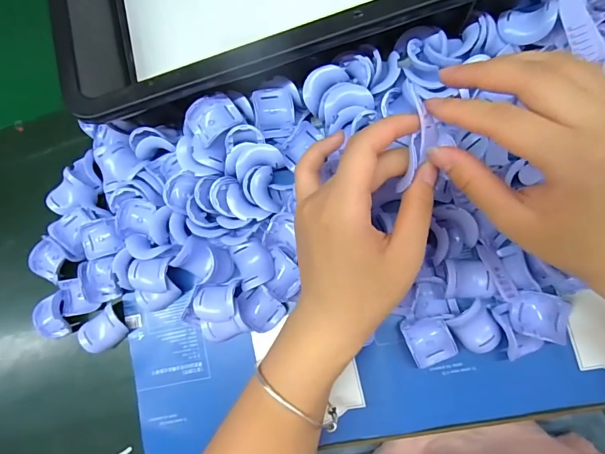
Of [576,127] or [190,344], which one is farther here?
[190,344]

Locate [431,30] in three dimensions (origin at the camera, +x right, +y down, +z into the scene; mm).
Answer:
(94, -144, 295)

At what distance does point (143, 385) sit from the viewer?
13.43 inches

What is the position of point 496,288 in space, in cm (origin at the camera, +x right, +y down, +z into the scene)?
(13.7, 4.3, 28.4)

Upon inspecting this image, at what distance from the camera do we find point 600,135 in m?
0.180

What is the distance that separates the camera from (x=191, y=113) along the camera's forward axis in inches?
12.00

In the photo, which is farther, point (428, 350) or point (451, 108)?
point (428, 350)

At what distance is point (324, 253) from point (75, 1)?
0.292 metres

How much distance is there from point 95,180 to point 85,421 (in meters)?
0.210

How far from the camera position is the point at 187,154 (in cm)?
31.5

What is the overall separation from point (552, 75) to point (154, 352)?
0.339m

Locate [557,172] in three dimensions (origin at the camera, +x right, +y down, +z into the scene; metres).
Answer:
(0.116, -0.025, 0.183)

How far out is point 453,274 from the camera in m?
0.281

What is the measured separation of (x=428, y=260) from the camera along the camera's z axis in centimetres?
29.8

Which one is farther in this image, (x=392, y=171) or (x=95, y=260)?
(x=95, y=260)

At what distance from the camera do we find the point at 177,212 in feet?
1.040

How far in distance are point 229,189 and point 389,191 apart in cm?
13.0

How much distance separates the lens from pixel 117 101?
284 mm

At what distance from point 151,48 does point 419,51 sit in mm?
236

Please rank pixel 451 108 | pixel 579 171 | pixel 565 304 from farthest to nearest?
pixel 565 304 > pixel 451 108 > pixel 579 171

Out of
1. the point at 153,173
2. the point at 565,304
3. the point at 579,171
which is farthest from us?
the point at 153,173

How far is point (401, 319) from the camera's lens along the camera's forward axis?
0.990ft

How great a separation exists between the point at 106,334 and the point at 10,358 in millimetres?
109
